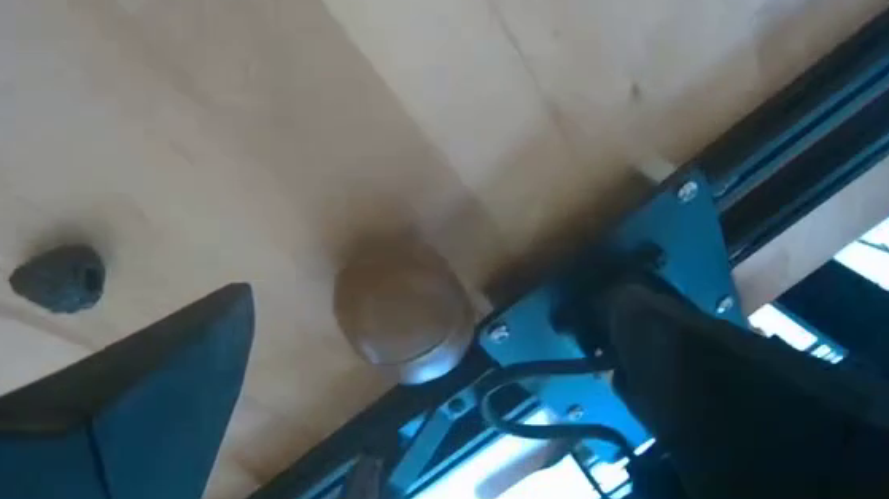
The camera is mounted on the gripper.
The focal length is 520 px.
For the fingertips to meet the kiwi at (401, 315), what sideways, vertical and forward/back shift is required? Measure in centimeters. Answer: 0.9 to the left, then 4.3 down, then 7.2 forward
